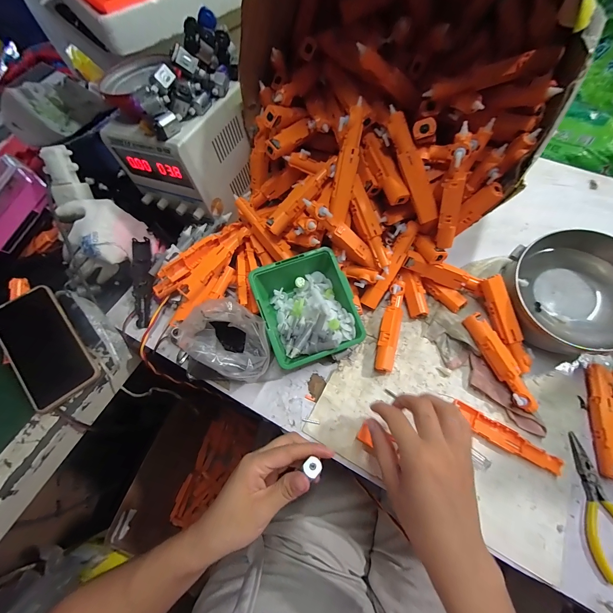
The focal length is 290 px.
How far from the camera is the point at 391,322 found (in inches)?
14.03

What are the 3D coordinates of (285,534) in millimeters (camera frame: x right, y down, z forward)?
(-29, 308, 385)

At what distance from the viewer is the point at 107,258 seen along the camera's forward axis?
360 mm

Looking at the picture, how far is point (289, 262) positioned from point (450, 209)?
0.191 metres

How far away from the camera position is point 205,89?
12.58 inches

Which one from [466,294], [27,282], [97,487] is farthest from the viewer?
[97,487]

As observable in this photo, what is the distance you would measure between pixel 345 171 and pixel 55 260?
45.0 centimetres

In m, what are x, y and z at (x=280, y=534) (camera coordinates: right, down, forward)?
(-0.035, 0.310, 0.387)

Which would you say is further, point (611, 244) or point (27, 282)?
point (27, 282)

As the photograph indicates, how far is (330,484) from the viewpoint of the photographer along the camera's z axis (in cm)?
43.2

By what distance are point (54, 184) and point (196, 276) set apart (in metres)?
0.239

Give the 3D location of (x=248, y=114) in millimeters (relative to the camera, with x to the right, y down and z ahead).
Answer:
(-76, -249, 370)

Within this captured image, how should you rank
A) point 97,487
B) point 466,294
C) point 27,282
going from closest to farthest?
point 466,294
point 27,282
point 97,487

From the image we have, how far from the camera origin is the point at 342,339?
1.130 feet

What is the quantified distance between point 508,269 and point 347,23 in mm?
365

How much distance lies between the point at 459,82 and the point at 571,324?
0.976 ft

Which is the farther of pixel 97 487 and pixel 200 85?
pixel 97 487

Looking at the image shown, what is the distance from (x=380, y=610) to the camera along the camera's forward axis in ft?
1.107

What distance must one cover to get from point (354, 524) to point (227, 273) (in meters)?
0.389

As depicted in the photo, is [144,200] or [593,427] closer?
[593,427]

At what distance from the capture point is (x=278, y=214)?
350mm

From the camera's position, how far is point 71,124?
44.4 centimetres

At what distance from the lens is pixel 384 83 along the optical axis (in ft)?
1.011
